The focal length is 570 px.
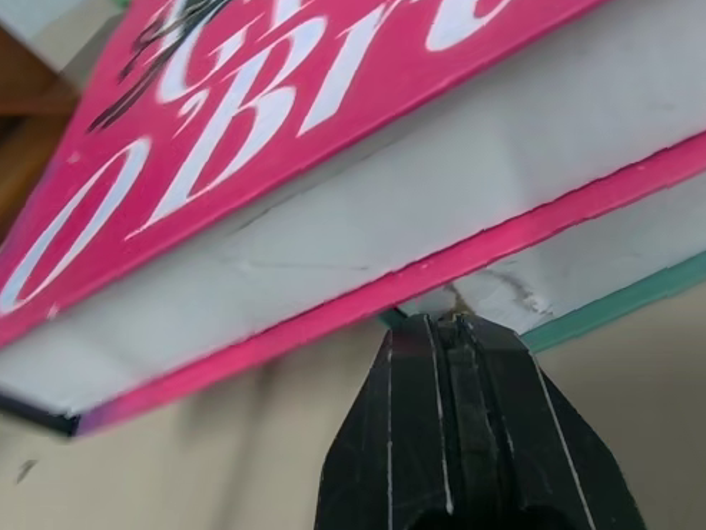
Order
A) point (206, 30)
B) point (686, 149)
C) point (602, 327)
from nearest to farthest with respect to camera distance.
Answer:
point (686, 149) < point (602, 327) < point (206, 30)

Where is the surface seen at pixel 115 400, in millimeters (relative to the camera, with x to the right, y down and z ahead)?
(-49, 28, 117)

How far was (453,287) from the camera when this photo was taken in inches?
3.88

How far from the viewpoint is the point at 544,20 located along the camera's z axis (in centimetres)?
6.2

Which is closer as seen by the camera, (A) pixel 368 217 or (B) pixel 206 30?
(A) pixel 368 217

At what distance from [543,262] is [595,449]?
0.130 ft

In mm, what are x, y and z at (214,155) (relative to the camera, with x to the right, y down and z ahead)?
(-23, -18, 95)

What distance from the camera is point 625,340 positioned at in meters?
0.101

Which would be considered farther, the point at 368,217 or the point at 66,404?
the point at 66,404

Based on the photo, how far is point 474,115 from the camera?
70 mm

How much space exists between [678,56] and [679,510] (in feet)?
0.217

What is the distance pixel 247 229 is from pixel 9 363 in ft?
0.204

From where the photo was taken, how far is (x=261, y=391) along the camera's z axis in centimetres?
15.2

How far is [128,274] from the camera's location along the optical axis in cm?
9.2

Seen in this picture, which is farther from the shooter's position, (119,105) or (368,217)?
(119,105)

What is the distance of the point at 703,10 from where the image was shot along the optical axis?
0.060 meters

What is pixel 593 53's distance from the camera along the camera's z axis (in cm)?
6.4

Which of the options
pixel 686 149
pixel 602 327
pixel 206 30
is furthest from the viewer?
pixel 206 30

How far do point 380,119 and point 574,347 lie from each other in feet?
0.200

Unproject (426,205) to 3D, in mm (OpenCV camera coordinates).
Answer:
(10, -9, 81)

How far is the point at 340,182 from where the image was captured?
7.8 cm

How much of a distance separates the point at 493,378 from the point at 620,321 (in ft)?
0.146
